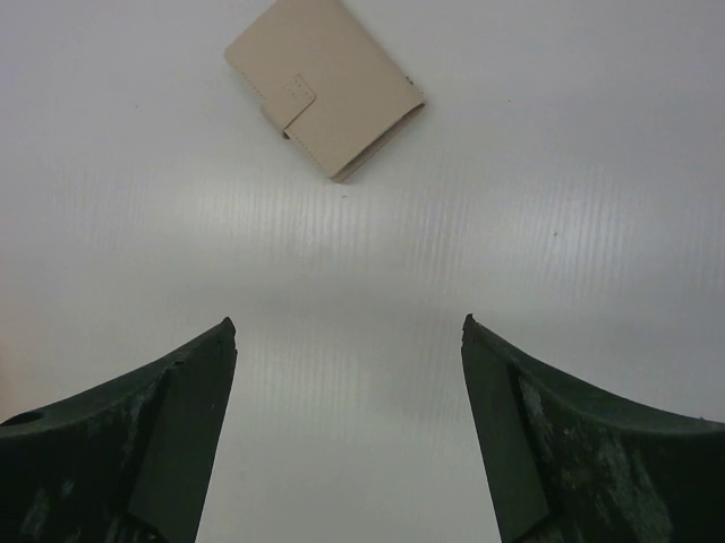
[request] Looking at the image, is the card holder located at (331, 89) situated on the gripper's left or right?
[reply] left
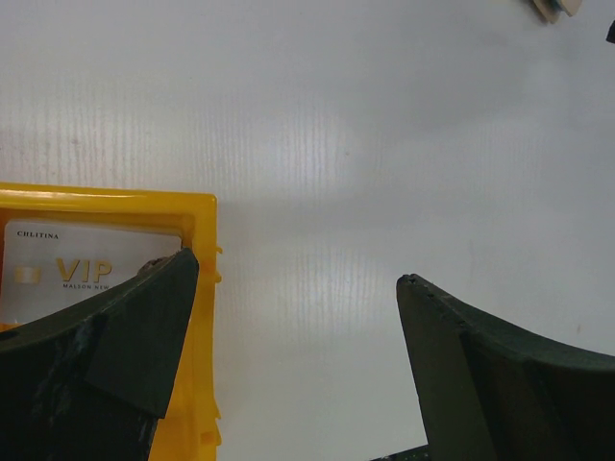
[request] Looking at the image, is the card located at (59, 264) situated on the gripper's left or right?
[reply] left
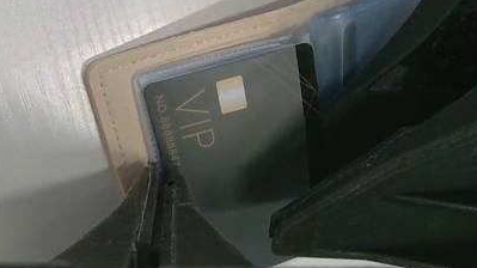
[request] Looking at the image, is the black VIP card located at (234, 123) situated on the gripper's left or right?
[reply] right
